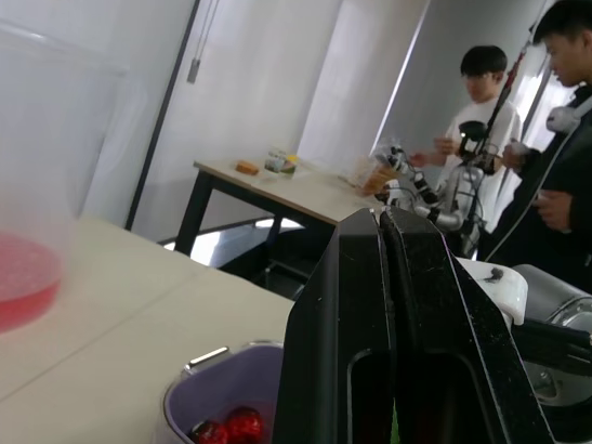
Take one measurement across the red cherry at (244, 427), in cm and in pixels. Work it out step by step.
Real span ≈ 2.7 cm
Edges: (226, 427), (262, 427)
Apparent span = 262 - 226 = 36 px
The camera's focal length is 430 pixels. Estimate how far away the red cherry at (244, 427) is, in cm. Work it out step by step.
Distance = focal length * real span / apparent span = 430 * 2.7 / 36 = 32.2 cm
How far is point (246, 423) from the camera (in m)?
0.317
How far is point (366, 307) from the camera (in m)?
0.060
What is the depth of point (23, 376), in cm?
34.7
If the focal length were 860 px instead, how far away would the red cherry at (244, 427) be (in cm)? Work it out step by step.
Distance = focal length * real span / apparent span = 860 * 2.7 / 36 = 64.5 cm
